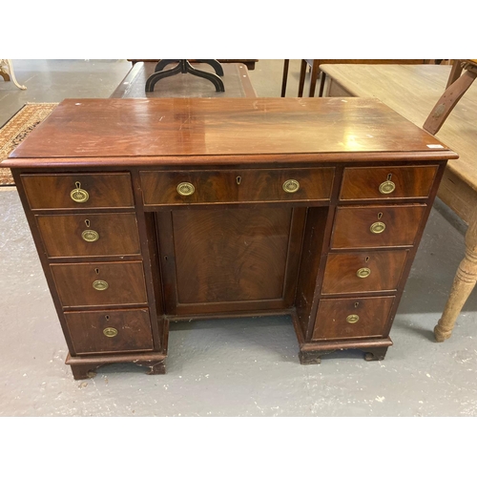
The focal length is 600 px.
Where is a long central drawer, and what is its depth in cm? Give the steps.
Pixel: (236, 186)
Opposite edges: (142, 188), (331, 182)
Size in the image = √((331 − 142)² + (188 − 182)²) = 189 px
Physical size ≈ 52.5 cm
Distance from the camera = focal length × physical size / size in the image = 600 × 52.5 / 189 = 166.7 cm
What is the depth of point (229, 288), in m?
2.088
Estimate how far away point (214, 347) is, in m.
2.097
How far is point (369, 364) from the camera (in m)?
2.045
